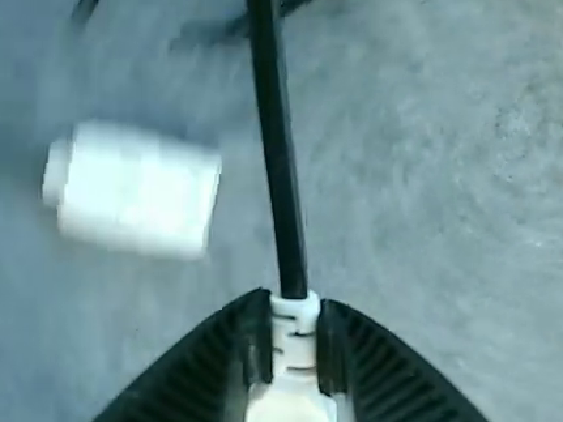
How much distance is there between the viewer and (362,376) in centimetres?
10.5

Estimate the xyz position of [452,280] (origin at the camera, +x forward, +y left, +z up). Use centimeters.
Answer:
(25.2, -7.4, -3.0)

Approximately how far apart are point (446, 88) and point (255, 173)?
3.48 inches

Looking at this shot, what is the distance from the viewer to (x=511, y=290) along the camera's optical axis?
256mm

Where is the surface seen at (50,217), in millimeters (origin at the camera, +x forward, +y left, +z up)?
(230, 87, -2)

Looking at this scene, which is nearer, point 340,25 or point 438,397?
point 438,397

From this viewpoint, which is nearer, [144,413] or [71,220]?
[144,413]

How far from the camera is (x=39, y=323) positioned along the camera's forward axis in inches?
9.17

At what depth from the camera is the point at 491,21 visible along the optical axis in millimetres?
246

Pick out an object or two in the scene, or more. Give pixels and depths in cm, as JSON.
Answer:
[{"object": "white socket", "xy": [133, 188], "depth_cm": 23.3}, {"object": "grey carpet", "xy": [456, 218], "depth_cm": 25.1}]

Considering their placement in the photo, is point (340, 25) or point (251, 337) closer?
point (251, 337)

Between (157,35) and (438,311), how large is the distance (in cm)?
16.1

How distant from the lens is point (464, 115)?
0.248m

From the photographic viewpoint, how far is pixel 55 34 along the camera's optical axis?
0.740ft

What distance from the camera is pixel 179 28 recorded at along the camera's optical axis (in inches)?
9.08

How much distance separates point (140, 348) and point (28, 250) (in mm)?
56

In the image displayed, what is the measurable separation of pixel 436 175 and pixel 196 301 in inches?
4.42

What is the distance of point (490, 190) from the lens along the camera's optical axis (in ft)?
0.826
